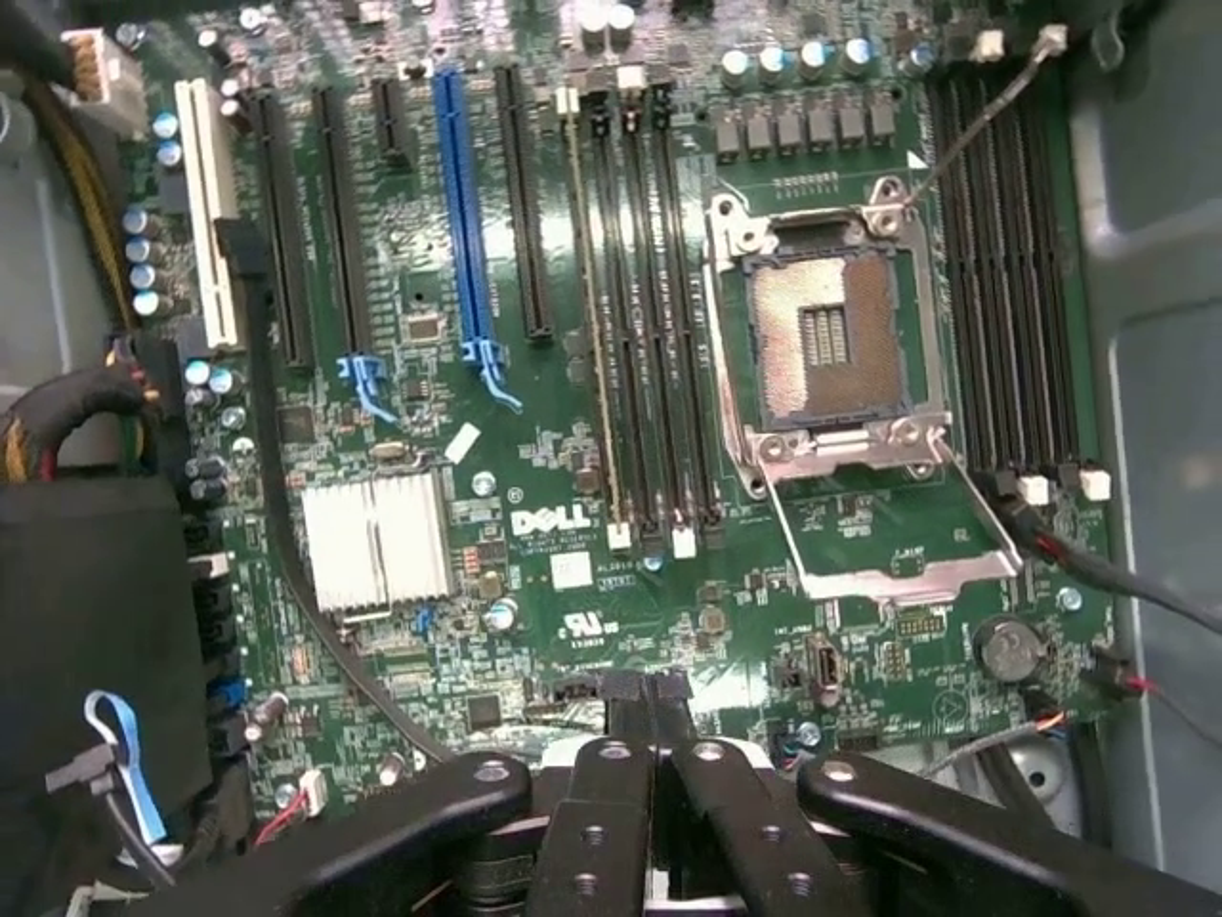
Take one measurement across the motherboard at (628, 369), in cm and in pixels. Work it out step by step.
Actual size ~ 30.9 cm
Edge pixels: (191, 419), (1083, 319)
Size in pixels = sqrt((1083 - 191)**2 + (419 - 319)**2) = 898 px
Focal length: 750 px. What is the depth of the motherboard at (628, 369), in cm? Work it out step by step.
Depth = focal length * actual size / size in pixels = 750 * 30.9 / 898 = 25.8 cm
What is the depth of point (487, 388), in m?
0.26
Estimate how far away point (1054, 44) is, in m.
0.23
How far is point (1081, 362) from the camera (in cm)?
25.7
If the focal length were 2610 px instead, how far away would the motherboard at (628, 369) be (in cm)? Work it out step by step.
Depth = focal length * actual size / size in pixels = 2610 * 30.9 / 898 = 89.8 cm
